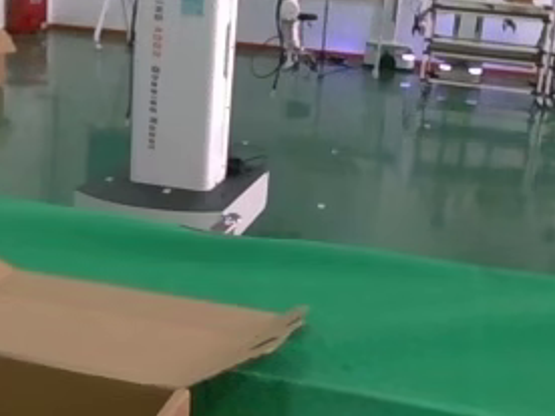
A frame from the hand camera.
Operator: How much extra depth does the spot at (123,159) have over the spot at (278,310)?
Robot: Approximately 3.19 m
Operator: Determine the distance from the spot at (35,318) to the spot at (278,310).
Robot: Approximately 0.20 m
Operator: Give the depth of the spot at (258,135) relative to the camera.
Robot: Approximately 4.49 m
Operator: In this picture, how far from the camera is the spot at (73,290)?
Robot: Approximately 0.68 m
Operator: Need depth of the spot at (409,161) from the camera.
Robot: Approximately 4.22 m
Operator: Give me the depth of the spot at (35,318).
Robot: Approximately 0.60 m
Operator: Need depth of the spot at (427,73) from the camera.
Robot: Approximately 6.15 m
